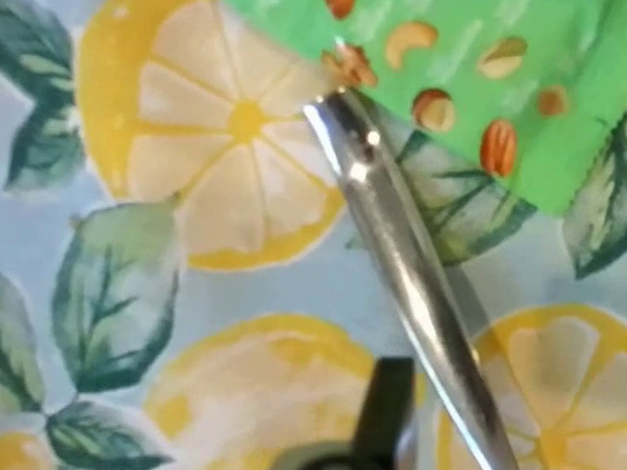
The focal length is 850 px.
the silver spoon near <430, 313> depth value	21.9 centimeters
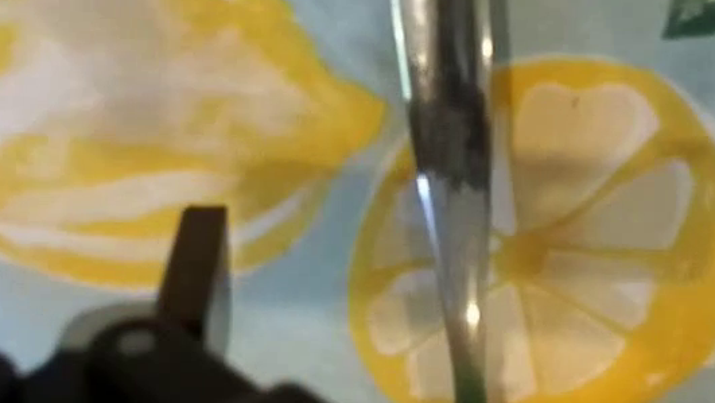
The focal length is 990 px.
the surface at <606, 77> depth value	17.2 centimeters
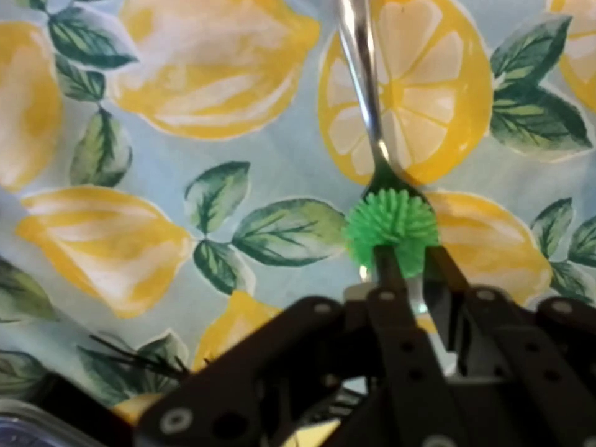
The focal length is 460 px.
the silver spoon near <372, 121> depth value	18.9 centimeters
